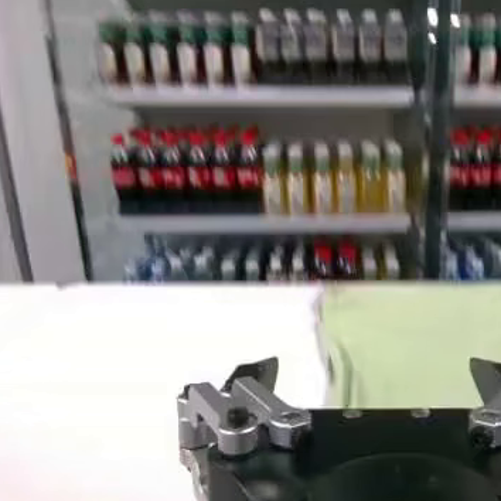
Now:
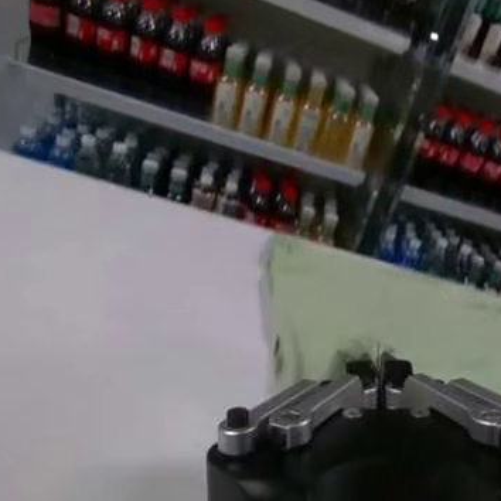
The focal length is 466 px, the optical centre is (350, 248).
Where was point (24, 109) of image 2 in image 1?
[125, 253]
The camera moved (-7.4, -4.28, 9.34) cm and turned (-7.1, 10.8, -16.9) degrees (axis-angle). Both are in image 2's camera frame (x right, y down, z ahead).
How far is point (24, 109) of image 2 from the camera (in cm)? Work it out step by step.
In image 1: (125, 253)
Lens distortion: small
Corrected for the turn = (125, 253) rotated by (7.1, -10.8, 16.9) degrees = (19, 104)
Disparity in x = 19 − 24 = -5 px, too small to triangulate
Depth ≈ 117.9 cm
